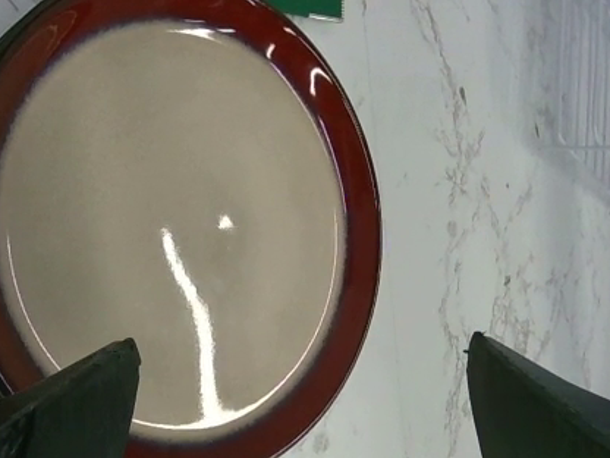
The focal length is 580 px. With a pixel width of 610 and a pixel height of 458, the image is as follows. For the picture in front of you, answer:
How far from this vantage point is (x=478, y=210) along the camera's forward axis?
0.469m

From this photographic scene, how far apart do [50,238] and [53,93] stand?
0.049 meters

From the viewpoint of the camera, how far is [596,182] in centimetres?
64.4

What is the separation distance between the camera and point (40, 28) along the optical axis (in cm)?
18.5

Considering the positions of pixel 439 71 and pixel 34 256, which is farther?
pixel 439 71

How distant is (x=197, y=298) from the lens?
0.801 feet

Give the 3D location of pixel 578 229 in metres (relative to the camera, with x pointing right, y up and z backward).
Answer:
(0.288, -0.001, -0.605)

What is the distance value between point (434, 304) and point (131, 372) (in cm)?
31.4

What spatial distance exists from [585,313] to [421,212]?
0.317 metres

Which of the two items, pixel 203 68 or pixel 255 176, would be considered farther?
pixel 255 176

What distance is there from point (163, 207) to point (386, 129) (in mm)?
200

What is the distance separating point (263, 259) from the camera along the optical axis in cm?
26.8

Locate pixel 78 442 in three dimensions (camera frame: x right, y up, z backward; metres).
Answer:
(-0.044, -0.041, -0.107)

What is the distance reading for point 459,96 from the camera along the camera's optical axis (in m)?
0.455

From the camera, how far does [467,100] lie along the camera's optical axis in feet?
1.515

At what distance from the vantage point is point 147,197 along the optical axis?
9.05 inches

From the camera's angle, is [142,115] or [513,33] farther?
[513,33]

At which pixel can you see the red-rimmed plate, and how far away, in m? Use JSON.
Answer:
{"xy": [166, 216], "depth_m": 0.237}
